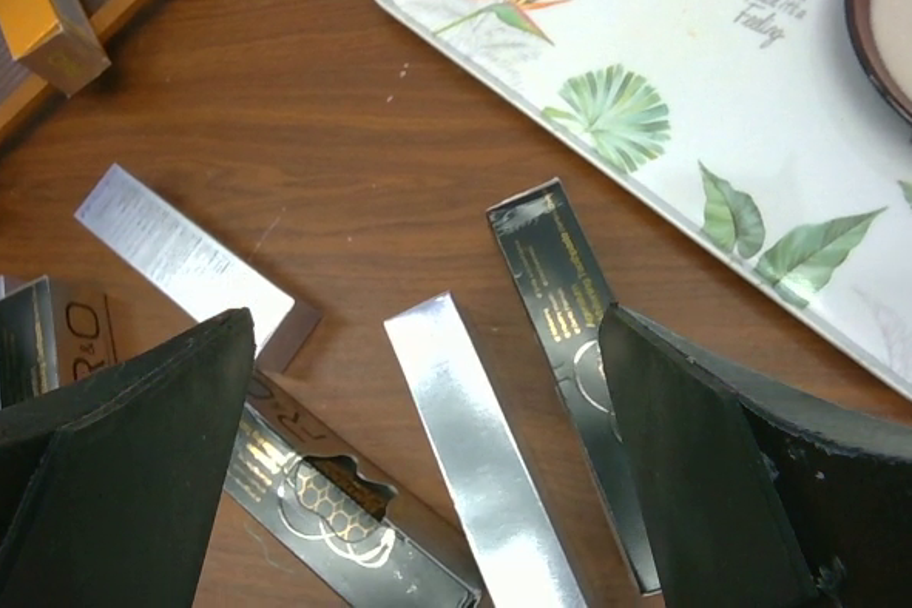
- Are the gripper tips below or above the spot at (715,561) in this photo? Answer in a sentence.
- The gripper tips appear above the spot at (715,561) in the photo.
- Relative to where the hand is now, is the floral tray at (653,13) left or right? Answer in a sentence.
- The lateral correction needed for the floral tray is to the right.
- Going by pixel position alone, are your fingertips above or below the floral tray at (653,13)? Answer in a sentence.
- The fingertips appear below the floral tray at (653,13) in the frame.
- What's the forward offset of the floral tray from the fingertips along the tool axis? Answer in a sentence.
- Projected onto the approach axis, the distance from the fingertips to the floral tray comes to 25.9 centimeters.
